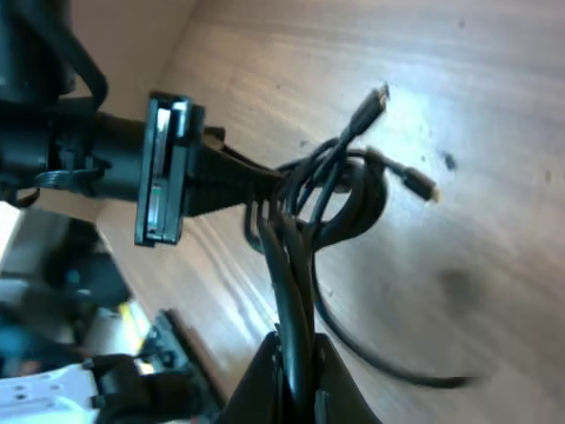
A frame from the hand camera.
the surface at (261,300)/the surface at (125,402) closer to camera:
the surface at (125,402)
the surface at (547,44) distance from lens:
34 cm
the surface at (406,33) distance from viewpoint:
44 cm
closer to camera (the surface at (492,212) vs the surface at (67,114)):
the surface at (67,114)
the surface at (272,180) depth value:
27 cm
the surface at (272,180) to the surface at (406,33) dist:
30 cm
